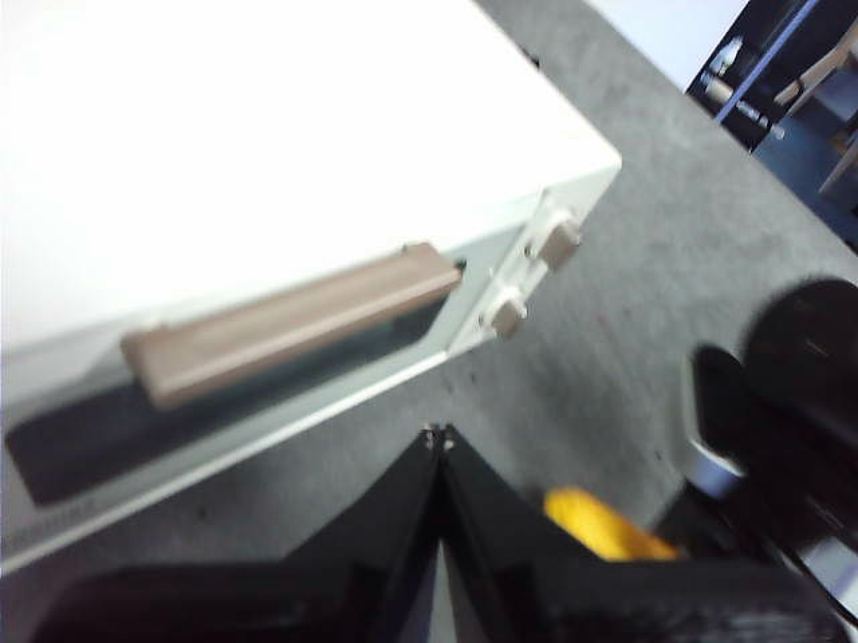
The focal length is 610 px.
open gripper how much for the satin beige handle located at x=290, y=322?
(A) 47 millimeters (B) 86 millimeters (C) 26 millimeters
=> C
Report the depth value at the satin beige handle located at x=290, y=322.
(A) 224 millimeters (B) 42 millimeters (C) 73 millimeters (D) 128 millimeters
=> A
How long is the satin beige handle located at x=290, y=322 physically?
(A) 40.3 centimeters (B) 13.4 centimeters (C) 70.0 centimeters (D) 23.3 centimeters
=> B
